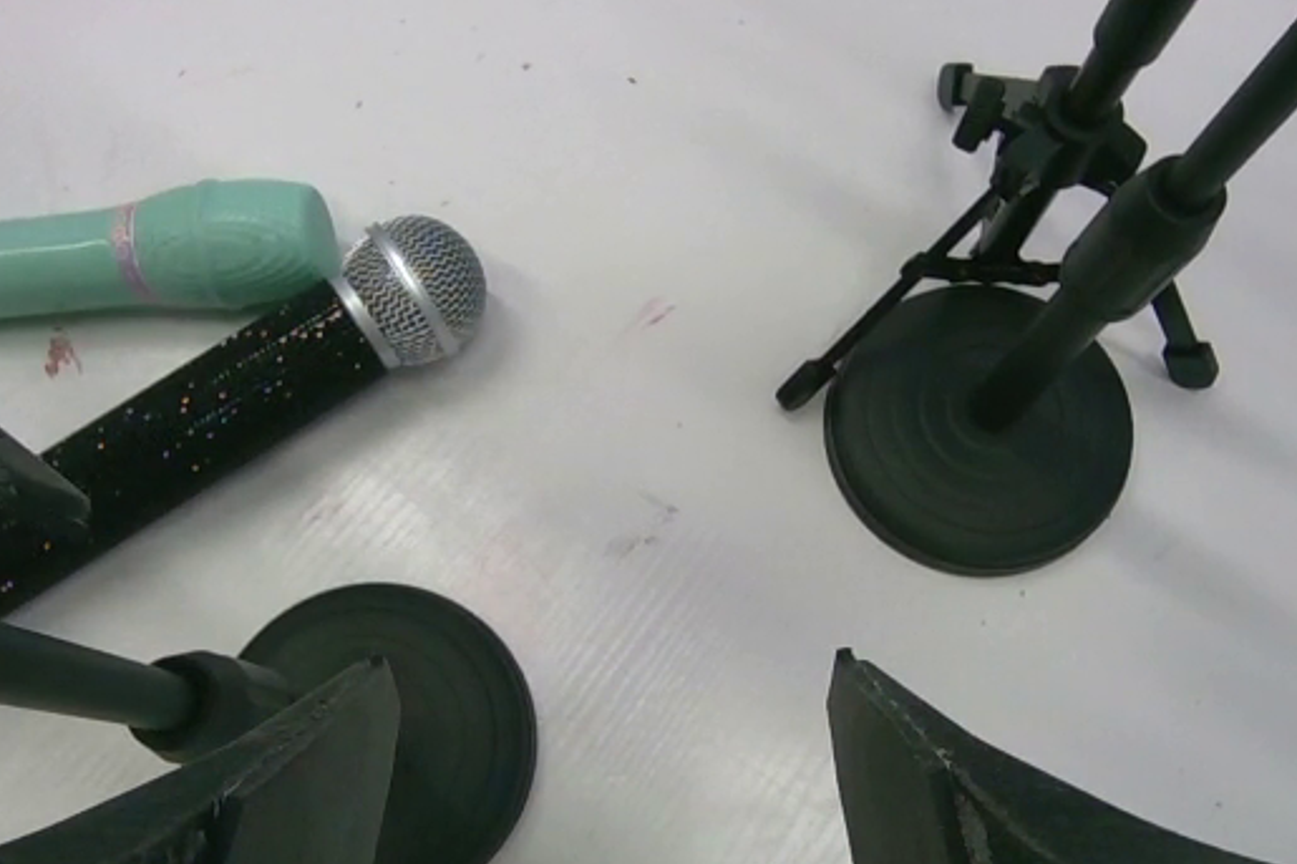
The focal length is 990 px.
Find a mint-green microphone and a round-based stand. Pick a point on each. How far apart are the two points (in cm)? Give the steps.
Mint-green microphone: pixel (217, 245), depth ≈ 33.9 cm
Round-based stand: pixel (973, 500), depth ≈ 34.3 cm
Difference in the image plane ≈ 27.6 cm
Depth difference = 34.3 - 33.9 = 0.4 cm
Distance = sqrt(difference in the image plane^2 + depth difference^2) = sqrt(27.6^2 + 0.4^2) = 27.6 cm
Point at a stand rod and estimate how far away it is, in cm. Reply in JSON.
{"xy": [1263, 114], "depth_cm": 19.1}
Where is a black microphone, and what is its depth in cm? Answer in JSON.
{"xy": [406, 298], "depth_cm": 32.9}
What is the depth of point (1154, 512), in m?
0.36
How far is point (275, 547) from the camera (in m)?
0.35
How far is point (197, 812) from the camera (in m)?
0.09
